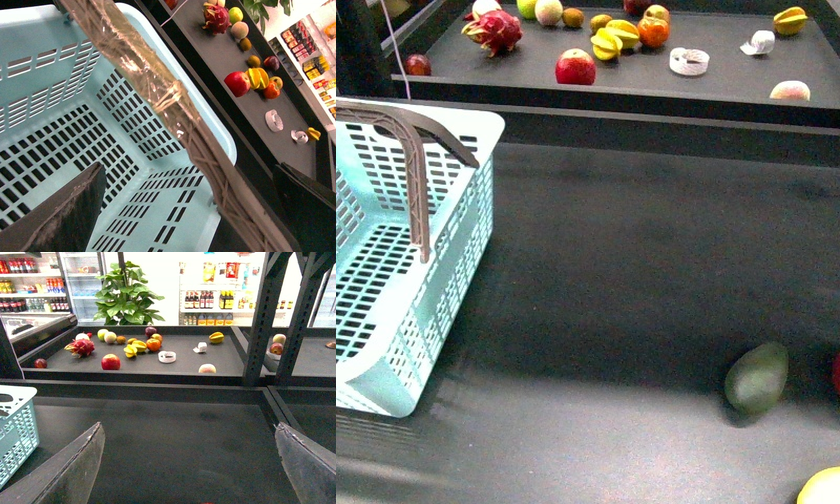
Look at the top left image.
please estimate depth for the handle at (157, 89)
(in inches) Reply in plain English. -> The camera is 4 in from the handle at (157, 89).
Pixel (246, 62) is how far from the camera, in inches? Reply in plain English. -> Somewhere near 42 in.
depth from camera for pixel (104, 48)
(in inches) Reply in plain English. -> Close to 4 in.
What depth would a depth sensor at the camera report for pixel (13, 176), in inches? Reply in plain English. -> I'd say 12 in.
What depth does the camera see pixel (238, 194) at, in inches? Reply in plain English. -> 4 in, roughly.
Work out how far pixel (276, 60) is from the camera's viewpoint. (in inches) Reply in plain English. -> 46 in from the camera.
